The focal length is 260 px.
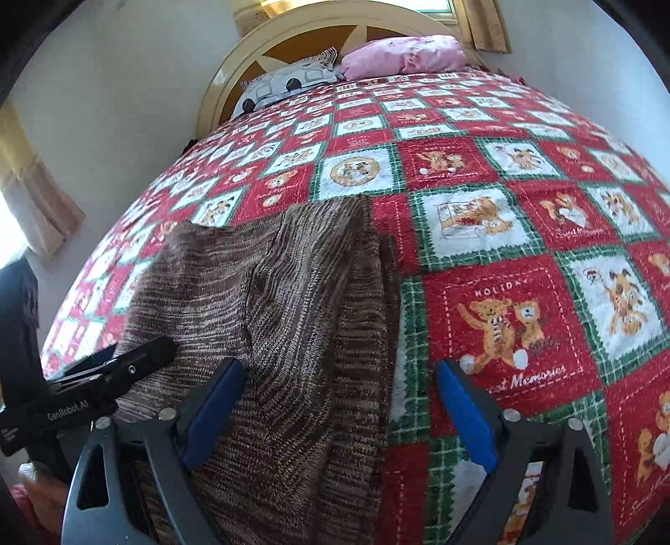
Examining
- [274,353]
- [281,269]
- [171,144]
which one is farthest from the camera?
[171,144]

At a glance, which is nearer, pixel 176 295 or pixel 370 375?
pixel 370 375

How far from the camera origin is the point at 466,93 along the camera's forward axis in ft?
1.340

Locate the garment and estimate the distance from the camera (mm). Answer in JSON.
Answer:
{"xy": [284, 318], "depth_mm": 118}

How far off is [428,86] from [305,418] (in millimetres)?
765

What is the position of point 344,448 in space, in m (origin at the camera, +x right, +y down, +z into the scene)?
(0.003, 0.062, 0.085)

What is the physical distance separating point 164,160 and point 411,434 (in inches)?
91.66

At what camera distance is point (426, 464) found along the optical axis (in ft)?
0.263

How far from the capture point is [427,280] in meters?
0.141

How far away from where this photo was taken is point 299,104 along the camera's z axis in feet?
2.288

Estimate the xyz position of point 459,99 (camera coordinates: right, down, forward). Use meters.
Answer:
(0.248, -0.381, 0.374)

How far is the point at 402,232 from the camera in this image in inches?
6.81

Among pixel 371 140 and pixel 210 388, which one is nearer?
pixel 210 388

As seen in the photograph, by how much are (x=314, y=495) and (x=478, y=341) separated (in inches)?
3.92

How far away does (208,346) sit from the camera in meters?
0.128

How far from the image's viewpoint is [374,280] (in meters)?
0.126

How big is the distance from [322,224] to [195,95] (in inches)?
74.82

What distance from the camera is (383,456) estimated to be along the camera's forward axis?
0.087m
